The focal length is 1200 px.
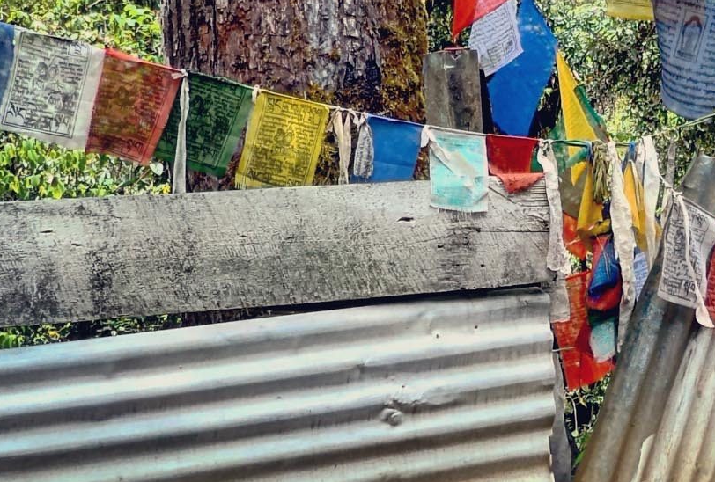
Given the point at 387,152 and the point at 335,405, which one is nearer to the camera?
the point at 335,405

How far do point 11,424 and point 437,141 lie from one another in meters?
1.30

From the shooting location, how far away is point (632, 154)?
11.9 feet

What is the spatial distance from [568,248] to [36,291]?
5.59 ft

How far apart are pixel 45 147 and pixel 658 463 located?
171 inches

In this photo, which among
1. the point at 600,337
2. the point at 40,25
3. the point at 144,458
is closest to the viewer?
the point at 144,458

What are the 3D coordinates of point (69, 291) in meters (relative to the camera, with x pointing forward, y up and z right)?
(2.67, -0.11, -0.63)

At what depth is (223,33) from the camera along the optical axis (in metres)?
3.86

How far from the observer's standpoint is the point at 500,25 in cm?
434

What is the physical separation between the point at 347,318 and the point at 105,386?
0.62 meters

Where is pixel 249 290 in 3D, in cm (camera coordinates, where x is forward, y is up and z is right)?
(289, -12, -26)

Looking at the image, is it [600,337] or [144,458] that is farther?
[600,337]

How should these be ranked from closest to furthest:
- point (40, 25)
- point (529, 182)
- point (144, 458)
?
point (144, 458), point (529, 182), point (40, 25)

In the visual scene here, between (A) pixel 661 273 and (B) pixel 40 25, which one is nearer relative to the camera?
(A) pixel 661 273

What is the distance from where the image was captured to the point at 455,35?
15.5ft

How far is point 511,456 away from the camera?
324 centimetres

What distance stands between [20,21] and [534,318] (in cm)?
562

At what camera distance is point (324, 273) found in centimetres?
297

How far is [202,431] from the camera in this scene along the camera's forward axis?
281 centimetres

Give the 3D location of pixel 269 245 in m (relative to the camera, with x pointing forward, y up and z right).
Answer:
(2.90, -0.01, -0.21)

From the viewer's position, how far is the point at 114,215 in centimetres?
274

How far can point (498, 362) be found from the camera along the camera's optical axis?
321 centimetres

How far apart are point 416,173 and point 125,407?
1.25 metres
